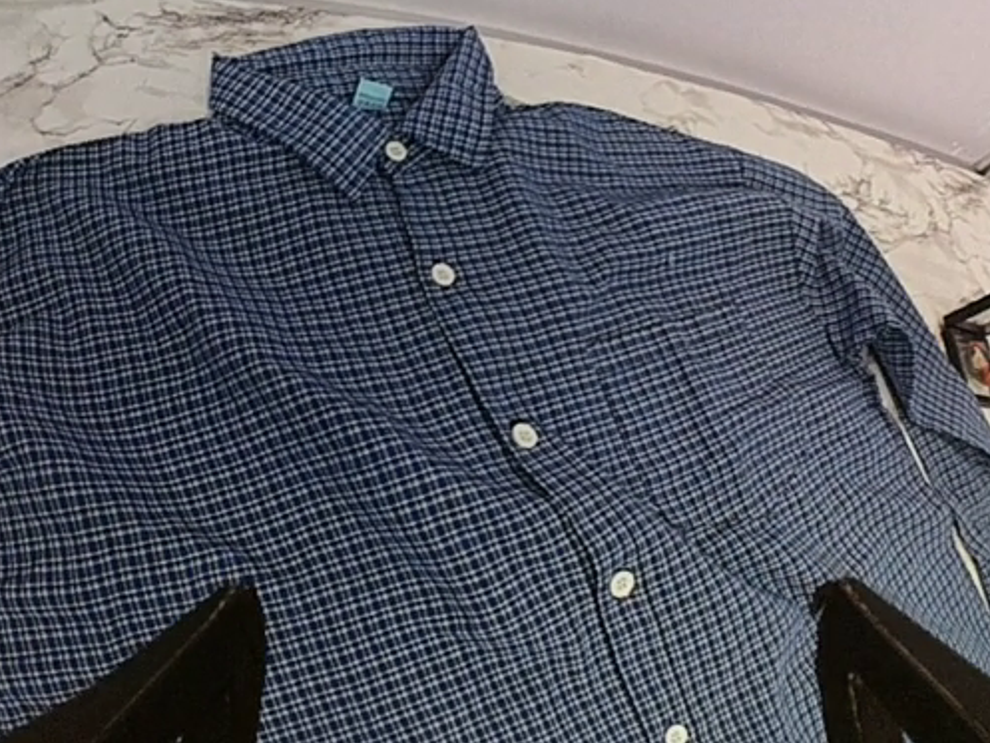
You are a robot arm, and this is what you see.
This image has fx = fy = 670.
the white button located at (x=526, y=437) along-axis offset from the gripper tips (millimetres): 184
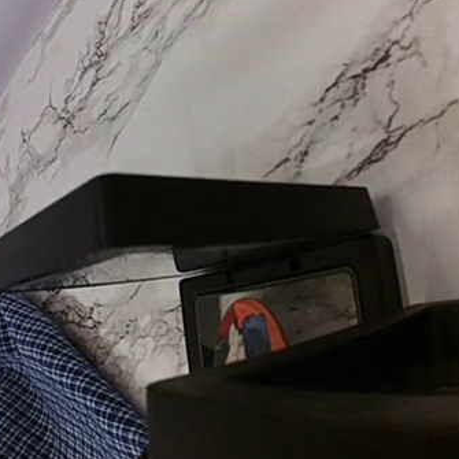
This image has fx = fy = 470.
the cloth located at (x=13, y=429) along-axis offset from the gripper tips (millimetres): 66
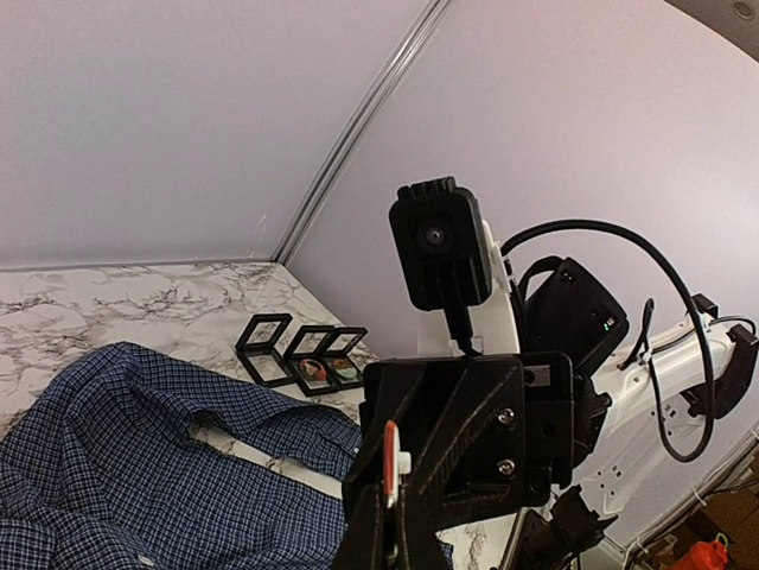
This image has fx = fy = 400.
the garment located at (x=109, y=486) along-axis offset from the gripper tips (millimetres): 112
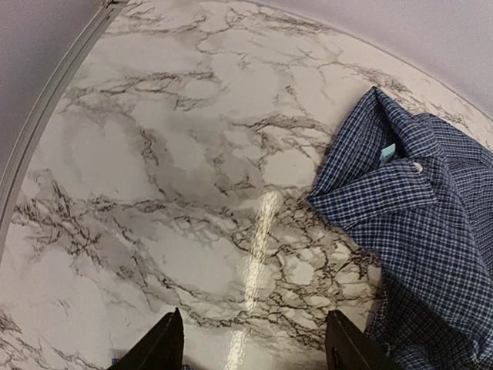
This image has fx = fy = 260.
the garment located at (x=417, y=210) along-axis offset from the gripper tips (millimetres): 111
